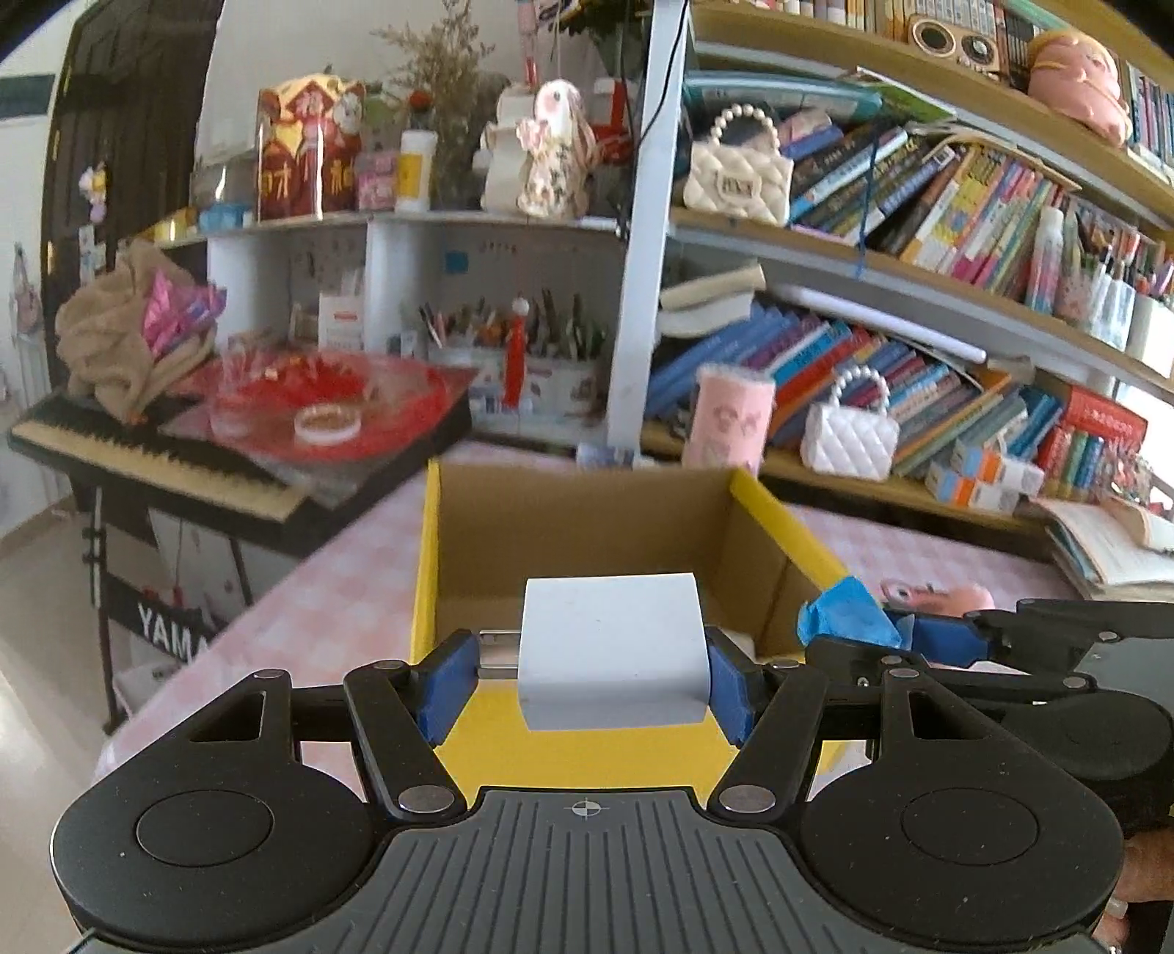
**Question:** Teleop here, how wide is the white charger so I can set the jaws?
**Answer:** 4.4 centimetres

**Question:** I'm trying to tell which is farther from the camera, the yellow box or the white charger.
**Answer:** The yellow box

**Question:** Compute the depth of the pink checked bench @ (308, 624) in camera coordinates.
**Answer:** 36.7 centimetres

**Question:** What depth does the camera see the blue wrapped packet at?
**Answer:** 19.2 centimetres

